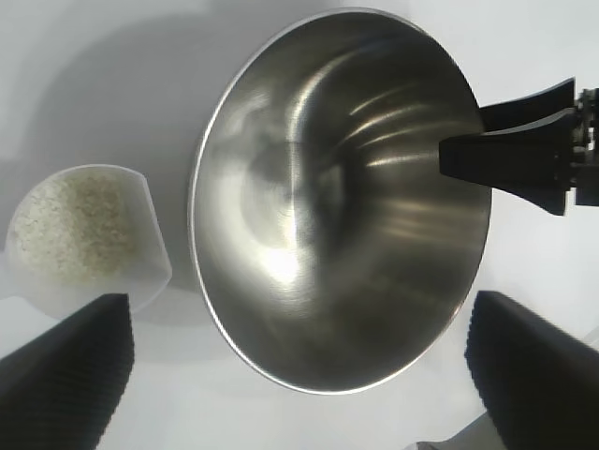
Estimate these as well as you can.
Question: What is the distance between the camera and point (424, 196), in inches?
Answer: 12.7 inches.

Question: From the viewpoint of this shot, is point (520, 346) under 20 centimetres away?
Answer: yes

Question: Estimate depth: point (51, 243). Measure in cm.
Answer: About 27.3 centimetres from the camera.

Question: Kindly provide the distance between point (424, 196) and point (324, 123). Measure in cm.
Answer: It comes to 8.3 centimetres.

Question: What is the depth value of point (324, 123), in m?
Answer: 0.327 metres from the camera.

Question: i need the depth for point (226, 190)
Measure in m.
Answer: That's 0.316 metres.

